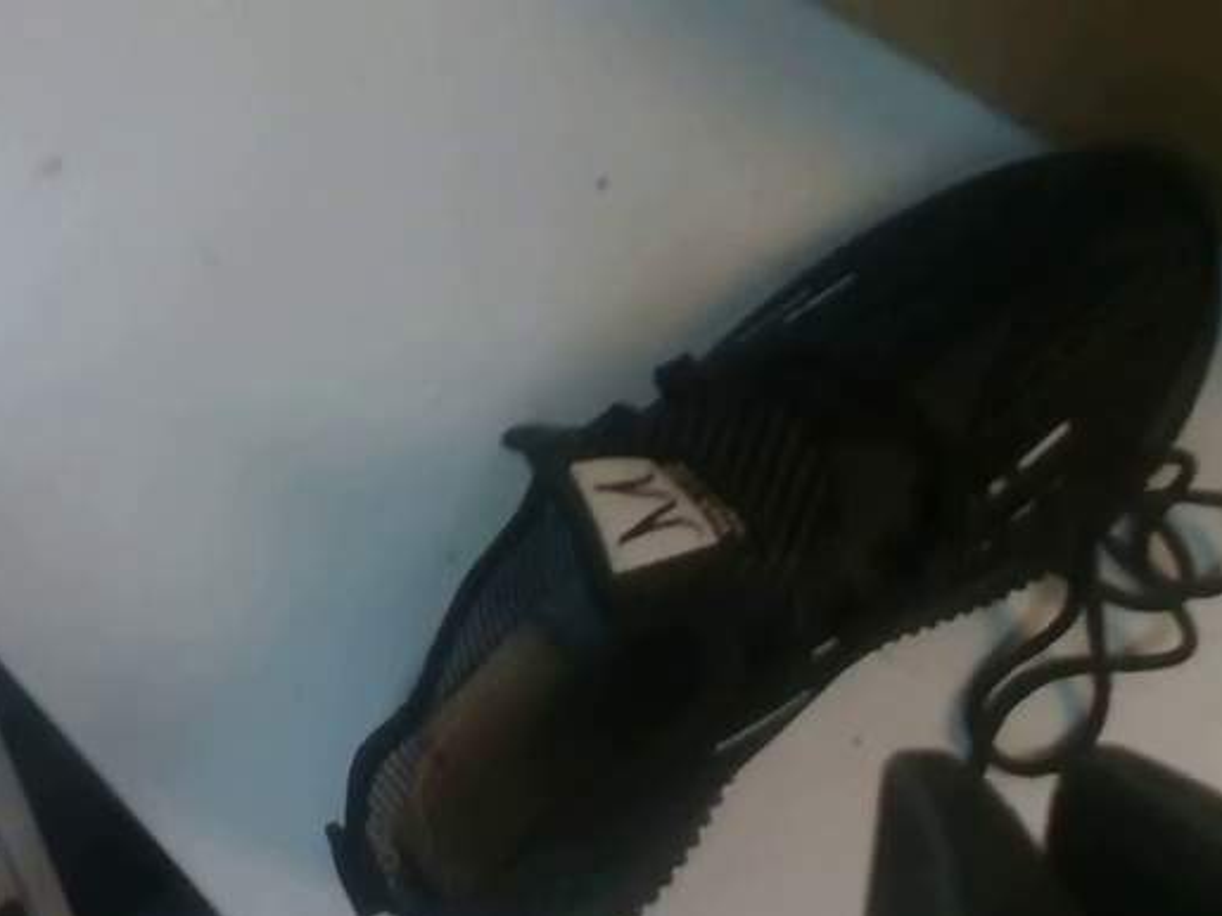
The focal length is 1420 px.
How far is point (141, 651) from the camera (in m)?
0.451
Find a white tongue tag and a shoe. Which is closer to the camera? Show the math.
White tongue tag: pixel (651, 520), depth ≈ 29.4 cm
Shoe: pixel (914, 440), depth ≈ 32.7 cm
Depths: 29.4 < 32.7
Closer to the camera: white tongue tag
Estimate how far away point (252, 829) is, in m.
0.426
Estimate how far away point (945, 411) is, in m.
0.329
